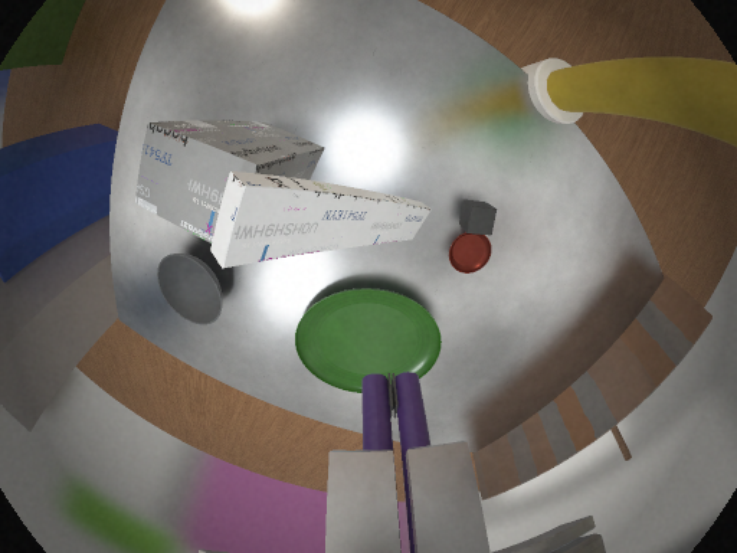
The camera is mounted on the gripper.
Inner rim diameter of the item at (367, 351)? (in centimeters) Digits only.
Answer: 23.7
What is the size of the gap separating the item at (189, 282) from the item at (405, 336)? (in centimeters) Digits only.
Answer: 12.2
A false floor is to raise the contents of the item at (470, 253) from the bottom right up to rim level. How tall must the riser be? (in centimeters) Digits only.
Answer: 0.8
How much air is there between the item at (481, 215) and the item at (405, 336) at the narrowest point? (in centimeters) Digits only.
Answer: 12.0
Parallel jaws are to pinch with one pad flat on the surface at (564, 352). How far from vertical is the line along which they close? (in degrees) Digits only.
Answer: 0
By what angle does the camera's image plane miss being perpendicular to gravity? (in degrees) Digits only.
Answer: 30
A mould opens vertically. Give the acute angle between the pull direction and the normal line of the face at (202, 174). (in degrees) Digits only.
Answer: 0
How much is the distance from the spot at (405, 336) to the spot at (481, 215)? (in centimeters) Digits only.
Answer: 22.9
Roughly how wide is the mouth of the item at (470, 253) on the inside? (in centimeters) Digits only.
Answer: 6.0
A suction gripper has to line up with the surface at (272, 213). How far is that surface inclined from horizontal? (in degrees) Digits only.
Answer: 55
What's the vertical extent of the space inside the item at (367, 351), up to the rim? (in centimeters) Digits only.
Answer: 2.0
